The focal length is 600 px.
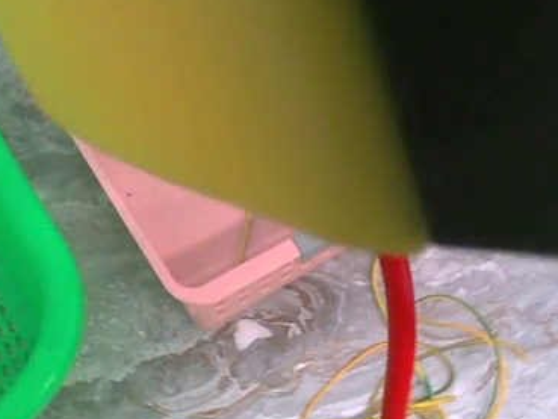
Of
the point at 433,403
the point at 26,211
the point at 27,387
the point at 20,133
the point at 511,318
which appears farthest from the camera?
the point at 20,133

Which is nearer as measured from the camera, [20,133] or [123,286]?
[123,286]

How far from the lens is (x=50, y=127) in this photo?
43.4 cm

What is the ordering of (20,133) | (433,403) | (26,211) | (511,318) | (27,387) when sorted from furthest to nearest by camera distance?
(20,133) → (511,318) → (433,403) → (26,211) → (27,387)

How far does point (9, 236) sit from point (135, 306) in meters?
0.093

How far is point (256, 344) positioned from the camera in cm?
35.9

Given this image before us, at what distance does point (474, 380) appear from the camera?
35.0cm

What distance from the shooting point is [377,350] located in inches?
14.10

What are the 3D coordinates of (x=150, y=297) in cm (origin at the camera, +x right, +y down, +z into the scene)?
(-7.9, 5.4, 37.2)

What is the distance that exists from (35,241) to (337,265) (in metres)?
0.184

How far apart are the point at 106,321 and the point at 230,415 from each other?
0.095m

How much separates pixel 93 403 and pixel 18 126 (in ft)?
0.676

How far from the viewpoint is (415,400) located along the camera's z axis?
0.343m

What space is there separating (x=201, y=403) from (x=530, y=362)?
202mm

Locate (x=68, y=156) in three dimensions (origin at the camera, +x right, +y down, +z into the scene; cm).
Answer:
(-14.4, -3.6, 42.1)

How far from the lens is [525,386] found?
349 mm

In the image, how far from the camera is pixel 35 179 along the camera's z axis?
41.1cm

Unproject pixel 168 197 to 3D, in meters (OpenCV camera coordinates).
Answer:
(-0.073, -0.008, 0.402)

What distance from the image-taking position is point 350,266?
0.385 m

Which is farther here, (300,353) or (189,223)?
(189,223)

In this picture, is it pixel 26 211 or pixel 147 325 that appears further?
pixel 147 325

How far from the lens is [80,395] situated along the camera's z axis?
1.122ft

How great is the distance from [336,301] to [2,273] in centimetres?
20.4
